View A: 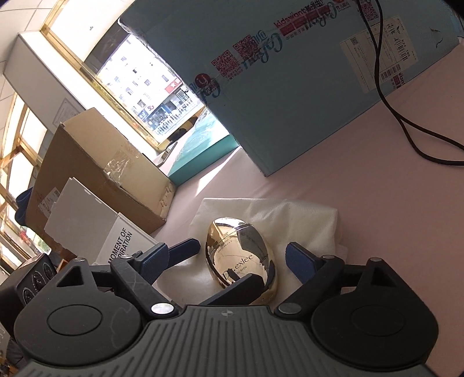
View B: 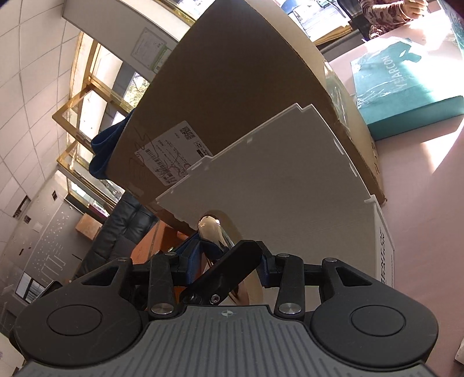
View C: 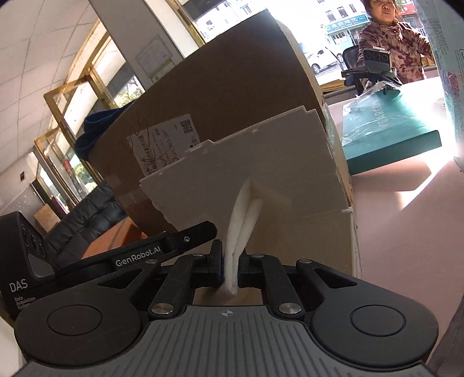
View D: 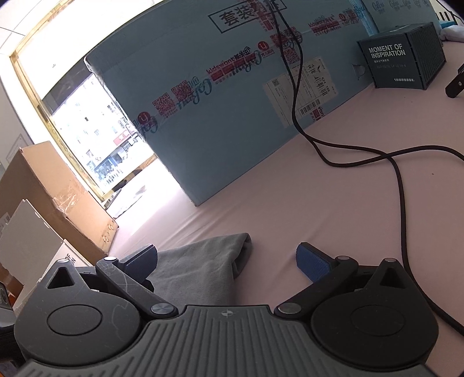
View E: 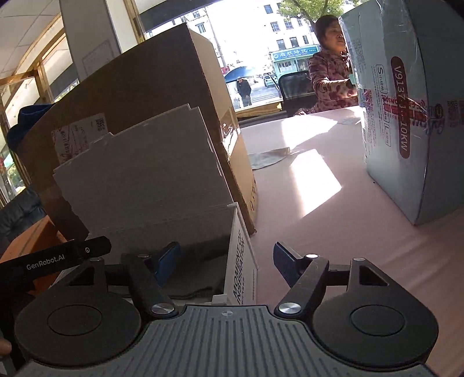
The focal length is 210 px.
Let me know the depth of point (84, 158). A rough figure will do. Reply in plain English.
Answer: From the viewpoint of this photo, point (84, 158) is 191 mm away.
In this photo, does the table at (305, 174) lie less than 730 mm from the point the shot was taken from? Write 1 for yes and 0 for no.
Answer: 1
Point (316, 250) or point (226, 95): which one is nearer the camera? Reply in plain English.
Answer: In this photo, of point (316, 250) and point (226, 95), the one closer to the camera is point (316, 250).
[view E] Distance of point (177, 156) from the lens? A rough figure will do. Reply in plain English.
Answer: In camera coordinates, point (177, 156) has a depth of 182 mm.
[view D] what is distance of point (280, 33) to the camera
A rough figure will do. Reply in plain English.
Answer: Seen from the camera, point (280, 33) lies at a depth of 253 mm.
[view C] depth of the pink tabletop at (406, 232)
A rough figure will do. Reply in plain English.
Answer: The pink tabletop at (406, 232) appears at a camera distance of 198 mm.
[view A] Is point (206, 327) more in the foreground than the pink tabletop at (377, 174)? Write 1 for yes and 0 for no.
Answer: 1
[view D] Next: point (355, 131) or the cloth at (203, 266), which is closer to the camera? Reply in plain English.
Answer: Comparing point (355, 131) and the cloth at (203, 266), the smaller distance from the camera belongs to the cloth at (203, 266).
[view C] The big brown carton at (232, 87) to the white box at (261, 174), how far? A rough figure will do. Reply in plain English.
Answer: Taking depth into account, the big brown carton at (232, 87) and the white box at (261, 174) are 97 mm apart.
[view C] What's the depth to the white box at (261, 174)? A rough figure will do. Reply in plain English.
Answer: The white box at (261, 174) is at a depth of 181 mm.
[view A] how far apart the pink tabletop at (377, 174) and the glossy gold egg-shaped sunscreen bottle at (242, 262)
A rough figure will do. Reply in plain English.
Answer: A string stretched from the pink tabletop at (377, 174) to the glossy gold egg-shaped sunscreen bottle at (242, 262) would measure 144 mm.
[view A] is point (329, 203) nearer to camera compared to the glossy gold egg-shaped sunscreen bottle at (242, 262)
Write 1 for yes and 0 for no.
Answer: 0
